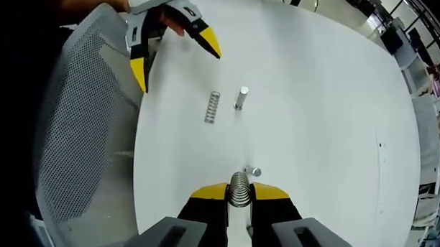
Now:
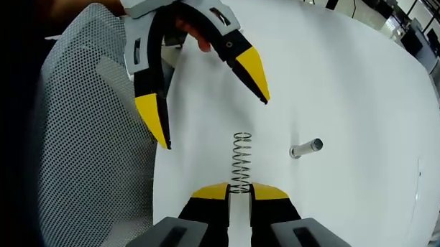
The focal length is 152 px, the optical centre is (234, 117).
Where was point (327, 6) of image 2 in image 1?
[291, 3]
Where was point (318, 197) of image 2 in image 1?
[264, 143]
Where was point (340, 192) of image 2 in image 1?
[285, 141]
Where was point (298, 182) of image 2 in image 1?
[245, 129]
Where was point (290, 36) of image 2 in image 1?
[247, 29]
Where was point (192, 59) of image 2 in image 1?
[170, 47]
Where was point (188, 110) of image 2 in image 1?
[166, 82]
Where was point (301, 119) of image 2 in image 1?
[247, 85]
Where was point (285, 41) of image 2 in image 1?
[242, 32]
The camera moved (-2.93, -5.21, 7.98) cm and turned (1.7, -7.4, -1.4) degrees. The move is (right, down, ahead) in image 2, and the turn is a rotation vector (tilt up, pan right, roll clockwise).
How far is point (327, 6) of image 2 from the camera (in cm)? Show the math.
Same point in image 1: (291, 3)
Lens distortion: too large to triangulate
Depth ≈ 38.6 cm
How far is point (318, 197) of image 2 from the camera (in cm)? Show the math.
Same point in image 1: (264, 143)
Lens distortion: too large to triangulate
Depth ≈ 15.6 cm
